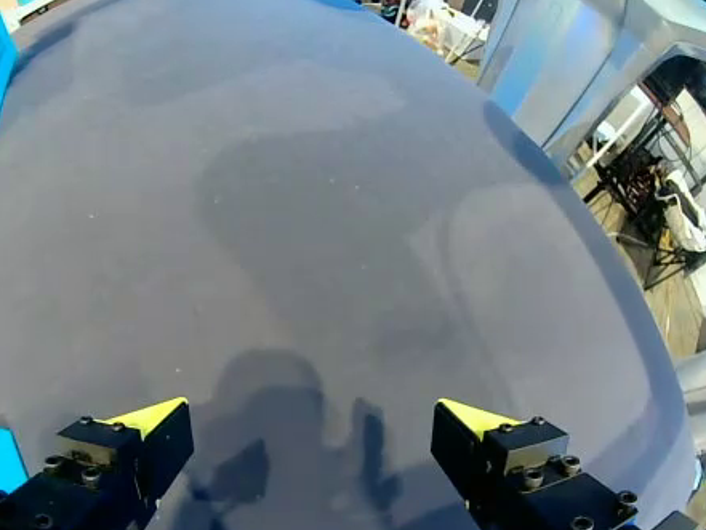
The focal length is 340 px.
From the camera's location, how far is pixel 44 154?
0.24 m

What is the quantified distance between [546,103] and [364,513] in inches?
31.19

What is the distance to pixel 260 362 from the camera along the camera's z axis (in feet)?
0.69

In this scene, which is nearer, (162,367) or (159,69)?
(162,367)

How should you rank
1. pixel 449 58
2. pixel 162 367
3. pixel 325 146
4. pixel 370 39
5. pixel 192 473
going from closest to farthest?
1. pixel 192 473
2. pixel 162 367
3. pixel 325 146
4. pixel 370 39
5. pixel 449 58

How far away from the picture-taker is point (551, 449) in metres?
0.07

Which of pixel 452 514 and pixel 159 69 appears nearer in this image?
pixel 452 514

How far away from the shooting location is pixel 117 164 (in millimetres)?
256

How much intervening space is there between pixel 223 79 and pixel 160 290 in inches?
10.28

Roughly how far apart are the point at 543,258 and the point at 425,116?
0.20m

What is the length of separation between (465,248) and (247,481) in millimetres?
247

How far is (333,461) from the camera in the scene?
0.634ft

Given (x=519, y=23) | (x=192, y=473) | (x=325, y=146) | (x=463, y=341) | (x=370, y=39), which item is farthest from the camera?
(x=519, y=23)

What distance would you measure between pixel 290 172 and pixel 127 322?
18.3cm

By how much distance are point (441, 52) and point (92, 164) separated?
2322 mm

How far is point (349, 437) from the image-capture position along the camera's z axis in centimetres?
20.2

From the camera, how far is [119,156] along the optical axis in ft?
0.85

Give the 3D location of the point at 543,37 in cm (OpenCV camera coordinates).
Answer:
(39.8, -45.3, 48.5)

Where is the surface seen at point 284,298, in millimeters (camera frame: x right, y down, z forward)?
(-48, 24, 234)

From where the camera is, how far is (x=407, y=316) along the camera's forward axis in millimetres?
247

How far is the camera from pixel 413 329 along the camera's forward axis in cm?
24.4

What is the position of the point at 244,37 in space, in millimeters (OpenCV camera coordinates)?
(-142, -322, 379)

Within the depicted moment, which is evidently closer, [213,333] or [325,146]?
[213,333]
